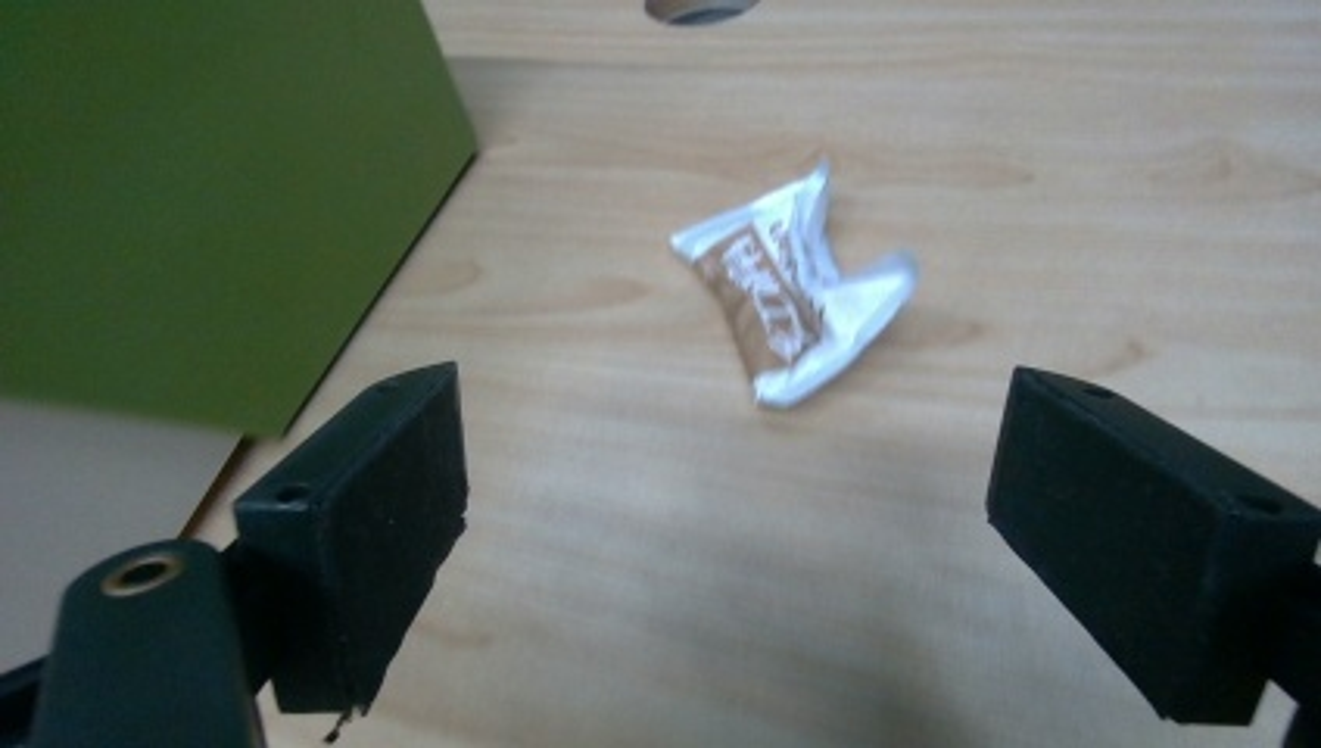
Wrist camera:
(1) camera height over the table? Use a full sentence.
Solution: The camera is 0.132m above the table.
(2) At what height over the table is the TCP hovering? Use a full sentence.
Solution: The tool tip's height over the table is 0.037m.
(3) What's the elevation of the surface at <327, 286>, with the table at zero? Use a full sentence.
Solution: Measured up from the table, the surface at <327, 286> is at 0.018m.
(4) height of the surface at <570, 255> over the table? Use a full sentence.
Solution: The surface at <570, 255> is 0.000m above the table.
